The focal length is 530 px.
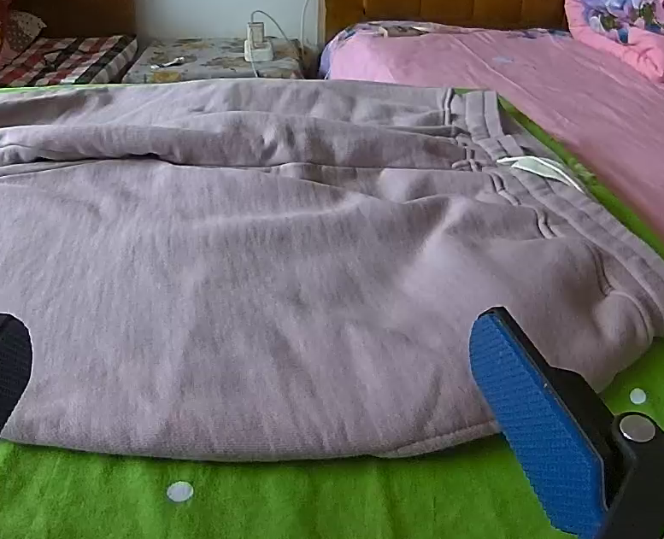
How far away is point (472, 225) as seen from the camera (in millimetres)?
330

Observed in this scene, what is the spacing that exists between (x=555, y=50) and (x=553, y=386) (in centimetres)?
142.3

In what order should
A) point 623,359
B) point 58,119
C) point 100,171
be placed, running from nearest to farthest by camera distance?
point 623,359, point 100,171, point 58,119

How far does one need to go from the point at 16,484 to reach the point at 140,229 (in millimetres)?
187

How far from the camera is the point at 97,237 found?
318 mm

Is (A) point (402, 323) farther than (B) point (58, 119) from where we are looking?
No

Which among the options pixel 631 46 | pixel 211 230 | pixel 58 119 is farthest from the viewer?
pixel 631 46

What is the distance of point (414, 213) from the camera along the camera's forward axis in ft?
1.138

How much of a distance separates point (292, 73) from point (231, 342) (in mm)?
1185

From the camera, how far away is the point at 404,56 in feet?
3.601

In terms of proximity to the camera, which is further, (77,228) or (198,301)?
(77,228)

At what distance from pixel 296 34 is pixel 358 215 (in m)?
1.483

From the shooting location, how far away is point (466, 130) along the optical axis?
496 millimetres

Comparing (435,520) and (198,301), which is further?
(198,301)

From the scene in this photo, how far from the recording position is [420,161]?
0.409 m

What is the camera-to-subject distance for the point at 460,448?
0.730 ft

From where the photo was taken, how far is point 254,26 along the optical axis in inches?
55.24

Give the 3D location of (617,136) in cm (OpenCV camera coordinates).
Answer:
(49.4, -20.0, 79.0)

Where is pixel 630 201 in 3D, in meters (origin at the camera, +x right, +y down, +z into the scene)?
(0.391, -0.070, 0.608)

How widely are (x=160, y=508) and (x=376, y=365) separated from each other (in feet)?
0.369

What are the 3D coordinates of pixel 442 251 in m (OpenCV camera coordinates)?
(0.065, -0.009, 0.309)

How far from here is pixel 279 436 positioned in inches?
8.28

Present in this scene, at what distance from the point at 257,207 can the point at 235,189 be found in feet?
0.086
